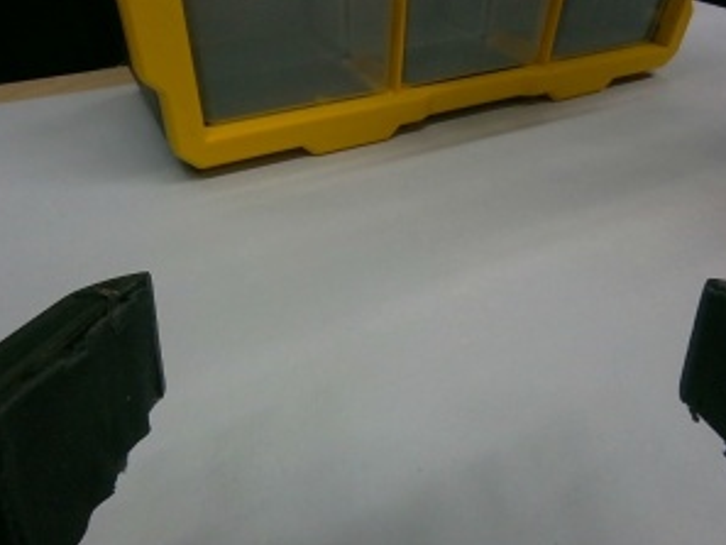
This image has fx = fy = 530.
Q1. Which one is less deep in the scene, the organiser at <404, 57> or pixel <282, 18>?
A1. pixel <282, 18>

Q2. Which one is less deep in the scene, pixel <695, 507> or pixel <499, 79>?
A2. pixel <695, 507>

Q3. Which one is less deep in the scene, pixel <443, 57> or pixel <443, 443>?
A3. pixel <443, 443>

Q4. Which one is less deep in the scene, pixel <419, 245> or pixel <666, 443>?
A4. pixel <666, 443>

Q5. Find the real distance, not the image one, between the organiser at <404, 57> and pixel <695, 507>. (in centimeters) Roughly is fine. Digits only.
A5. 27

